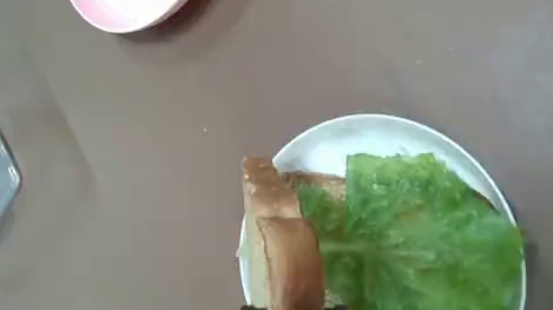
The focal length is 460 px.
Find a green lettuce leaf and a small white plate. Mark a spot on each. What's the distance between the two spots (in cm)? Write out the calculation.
Green lettuce leaf: pixel (422, 258), depth ≈ 23.7 cm
Small white plate: pixel (323, 146), depth ≈ 29.7 cm
Gap across the image ≈ 8.2 cm
Depth gap = 29.7 - 23.7 = 6.0 cm
Total distance = sqrt(gap across the image^2 + depth gap^2) = sqrt(8.2^2 + 6.0^2) = 10.2 cm
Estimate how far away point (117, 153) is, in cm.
41.4
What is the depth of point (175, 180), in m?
0.379
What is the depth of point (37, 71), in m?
0.476
